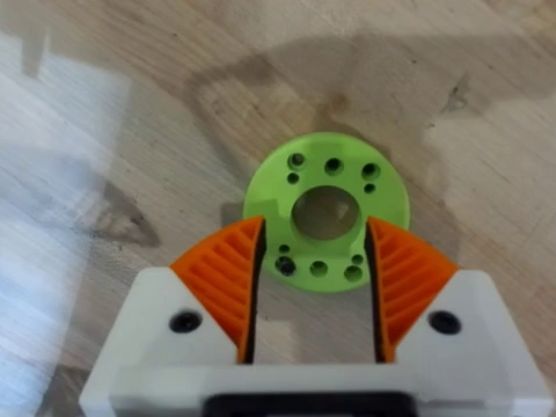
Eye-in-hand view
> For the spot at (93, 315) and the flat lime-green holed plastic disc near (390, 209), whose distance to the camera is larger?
the spot at (93, 315)
